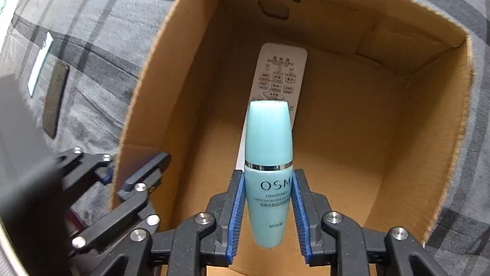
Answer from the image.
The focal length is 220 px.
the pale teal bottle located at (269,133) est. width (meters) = 0.02
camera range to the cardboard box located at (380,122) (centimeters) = 21
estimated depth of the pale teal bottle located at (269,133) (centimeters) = 10
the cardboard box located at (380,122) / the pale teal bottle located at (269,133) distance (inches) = 6
